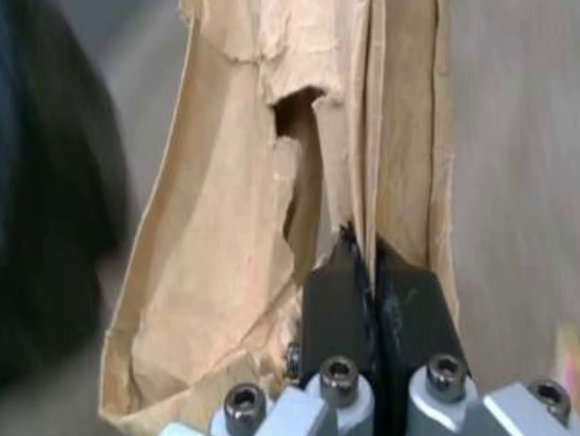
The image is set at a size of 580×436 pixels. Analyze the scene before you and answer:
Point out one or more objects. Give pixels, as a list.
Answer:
- brown paper wrapper (261,153)

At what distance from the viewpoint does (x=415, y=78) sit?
0.489ft

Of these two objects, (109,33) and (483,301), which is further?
(109,33)

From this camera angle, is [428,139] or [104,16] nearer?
[428,139]

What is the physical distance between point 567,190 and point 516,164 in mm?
56

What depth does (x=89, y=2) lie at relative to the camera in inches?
34.40

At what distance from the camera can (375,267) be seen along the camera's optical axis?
0.405 ft

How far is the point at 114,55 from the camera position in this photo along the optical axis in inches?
36.17

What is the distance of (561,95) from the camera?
0.52m

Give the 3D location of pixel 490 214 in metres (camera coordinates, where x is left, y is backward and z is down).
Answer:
(-0.208, -0.472, -0.003)

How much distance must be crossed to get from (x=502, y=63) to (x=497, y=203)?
17.9 cm

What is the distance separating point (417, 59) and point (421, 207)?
35mm

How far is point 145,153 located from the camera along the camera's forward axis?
0.73 meters

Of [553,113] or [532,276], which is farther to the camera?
[553,113]

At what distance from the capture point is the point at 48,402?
21.17 inches

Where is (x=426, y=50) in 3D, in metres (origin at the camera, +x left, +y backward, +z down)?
(-0.044, -0.151, -0.041)

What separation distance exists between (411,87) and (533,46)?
524 mm

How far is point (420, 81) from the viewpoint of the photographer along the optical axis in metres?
0.15
